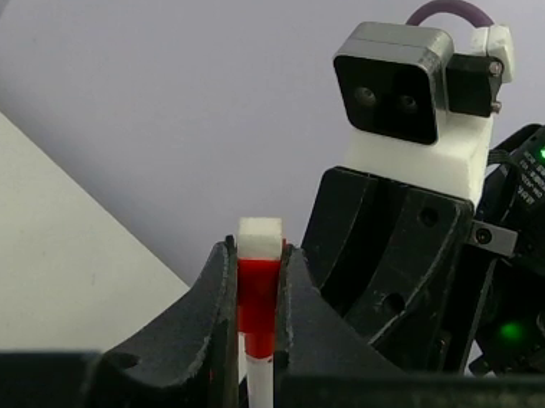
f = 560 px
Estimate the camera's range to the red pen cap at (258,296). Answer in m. 0.107 m.
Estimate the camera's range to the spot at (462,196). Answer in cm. 21.2 cm.
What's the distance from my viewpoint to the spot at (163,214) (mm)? 824 mm.
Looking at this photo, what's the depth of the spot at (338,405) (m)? 0.033 m.
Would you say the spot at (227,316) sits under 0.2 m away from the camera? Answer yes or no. Yes.
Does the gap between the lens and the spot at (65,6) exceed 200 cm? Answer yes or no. No.
